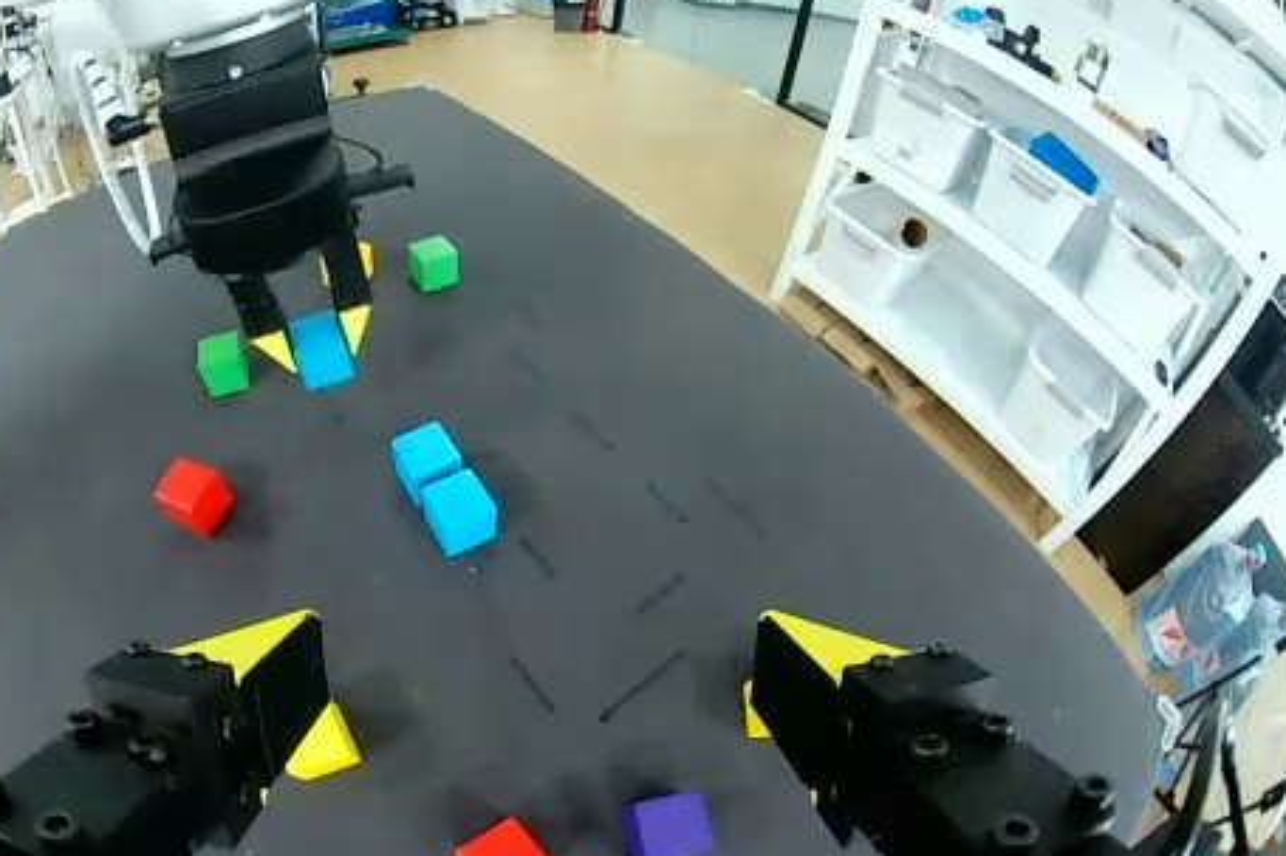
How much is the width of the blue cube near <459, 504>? roughly 3.5 centimetres
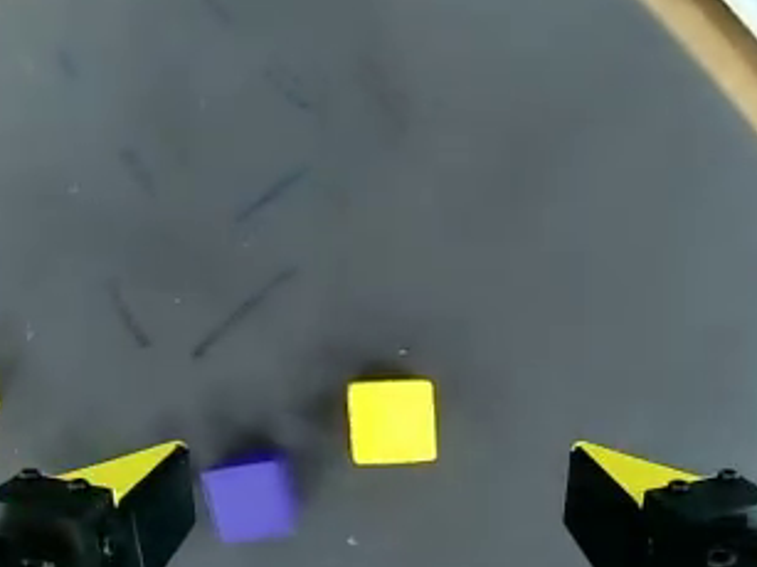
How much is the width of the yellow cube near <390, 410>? roughly 3.2 centimetres
